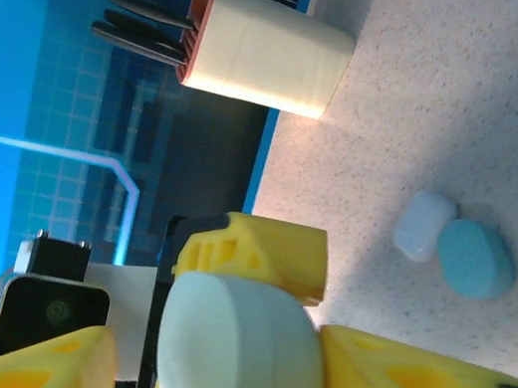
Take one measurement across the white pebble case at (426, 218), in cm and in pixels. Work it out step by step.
Physical size ≈ 5.9 cm
Edges: (403, 253), (442, 195)
Size in the image = √((442 - 403)² + (253 - 195)²) = 70 px
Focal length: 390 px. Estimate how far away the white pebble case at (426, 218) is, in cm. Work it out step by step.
Distance from the camera = focal length × physical size / size in the image = 390 × 5.9 / 70 = 32.9 cm
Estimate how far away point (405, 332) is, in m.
0.35
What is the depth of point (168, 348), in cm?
9.7
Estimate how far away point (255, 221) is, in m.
0.12
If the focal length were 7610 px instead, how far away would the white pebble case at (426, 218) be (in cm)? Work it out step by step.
Distance from the camera = focal length × physical size / size in the image = 7610 × 5.9 / 70 = 641.4 cm
